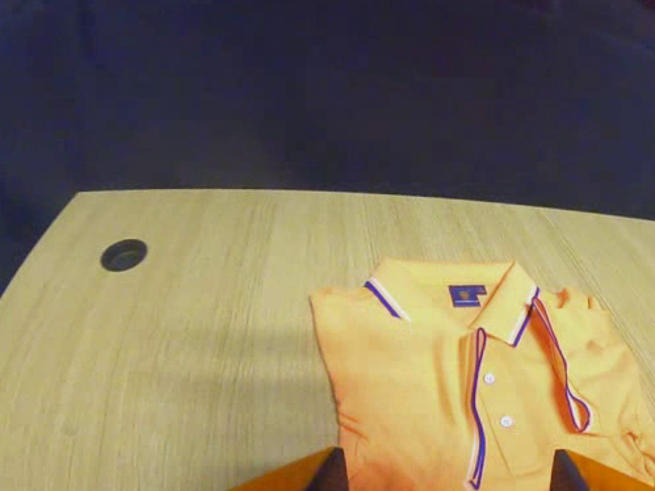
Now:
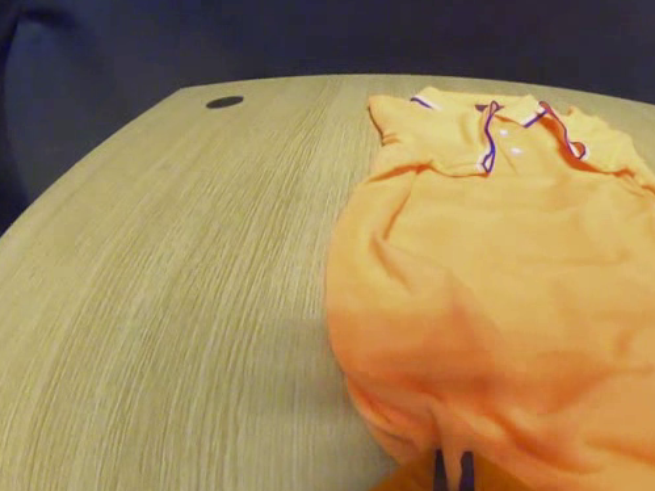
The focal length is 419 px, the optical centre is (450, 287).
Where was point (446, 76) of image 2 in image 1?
[404, 198]
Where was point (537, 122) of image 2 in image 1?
[527, 331]
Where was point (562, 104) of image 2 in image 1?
[550, 254]
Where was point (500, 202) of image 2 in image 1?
out of view
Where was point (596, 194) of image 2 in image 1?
out of view
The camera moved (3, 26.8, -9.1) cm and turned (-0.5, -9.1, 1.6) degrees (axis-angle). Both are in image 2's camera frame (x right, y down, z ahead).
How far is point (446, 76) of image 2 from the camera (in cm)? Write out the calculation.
Same point in image 1: (404, 198)
Lens distortion: too large to triangulate
Depth by eye ≈ 63.8 cm
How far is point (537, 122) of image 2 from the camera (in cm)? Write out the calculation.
Same point in image 1: (527, 331)
Lens distortion: too large to triangulate
Depth by eye ≈ 47.4 cm
